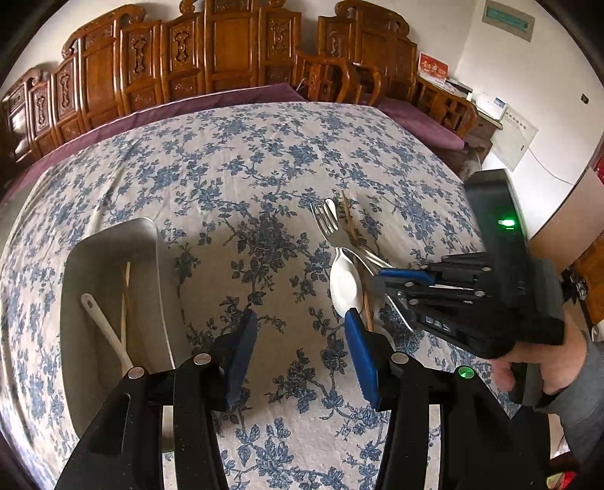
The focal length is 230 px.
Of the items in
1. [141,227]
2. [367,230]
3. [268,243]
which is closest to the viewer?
[141,227]

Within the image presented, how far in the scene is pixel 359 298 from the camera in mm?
213

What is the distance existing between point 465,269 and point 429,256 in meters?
0.115

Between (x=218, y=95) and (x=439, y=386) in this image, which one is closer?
(x=439, y=386)

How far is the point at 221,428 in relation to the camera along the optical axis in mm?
144

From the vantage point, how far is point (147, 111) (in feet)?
2.406

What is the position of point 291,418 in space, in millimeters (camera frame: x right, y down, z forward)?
(-8, 135, 158)

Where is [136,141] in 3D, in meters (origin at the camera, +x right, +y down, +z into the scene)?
(-0.368, -0.255, 0.371)

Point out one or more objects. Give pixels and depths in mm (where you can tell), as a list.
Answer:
- low wooden side cabinet (483, 130)
- purple under-cloth (181, 109): 719 mm

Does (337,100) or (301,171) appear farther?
(337,100)

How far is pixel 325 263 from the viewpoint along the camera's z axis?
9.87 inches

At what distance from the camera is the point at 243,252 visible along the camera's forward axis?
0.804 feet

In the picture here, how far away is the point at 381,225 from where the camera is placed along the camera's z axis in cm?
29.5

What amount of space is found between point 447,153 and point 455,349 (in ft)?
3.583

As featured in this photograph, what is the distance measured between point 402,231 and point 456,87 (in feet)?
5.707

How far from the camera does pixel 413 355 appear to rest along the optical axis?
20.0cm

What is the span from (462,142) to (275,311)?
48.88 inches

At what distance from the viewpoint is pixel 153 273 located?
0.212 meters
